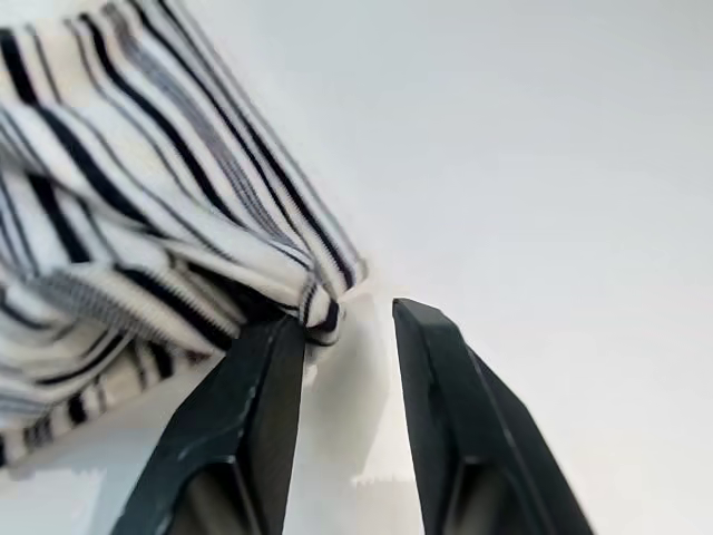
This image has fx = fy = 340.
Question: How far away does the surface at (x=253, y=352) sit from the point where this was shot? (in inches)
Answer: Maybe 2.7 inches.

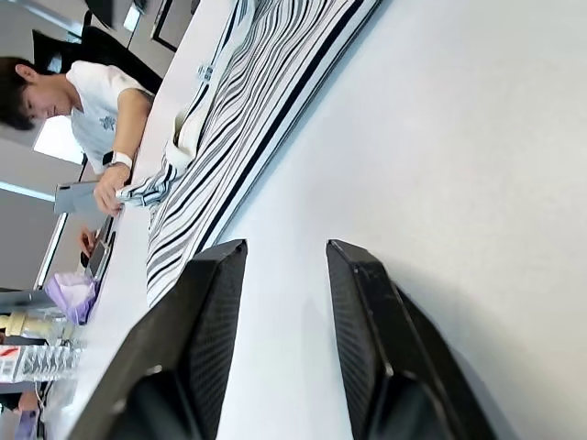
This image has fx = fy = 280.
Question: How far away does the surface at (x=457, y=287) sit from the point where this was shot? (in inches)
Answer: Maybe 3.1 inches.

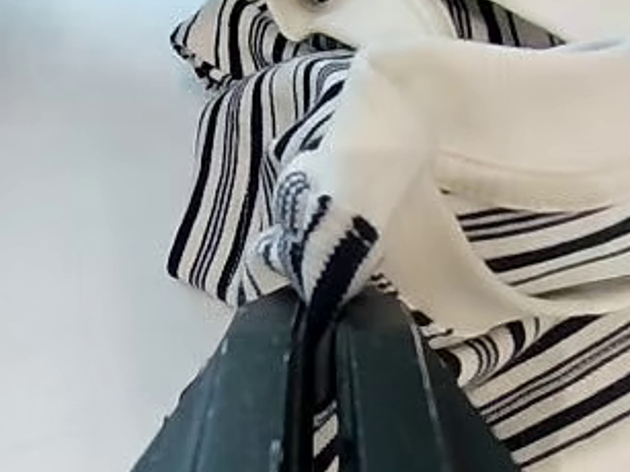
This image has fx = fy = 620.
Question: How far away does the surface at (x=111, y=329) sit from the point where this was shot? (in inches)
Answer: Maybe 8.0 inches.

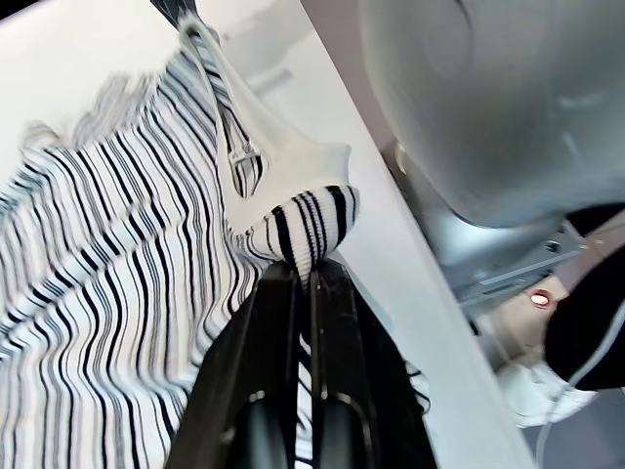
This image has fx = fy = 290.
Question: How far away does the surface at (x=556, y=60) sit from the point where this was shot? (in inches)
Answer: Maybe 3.5 inches.

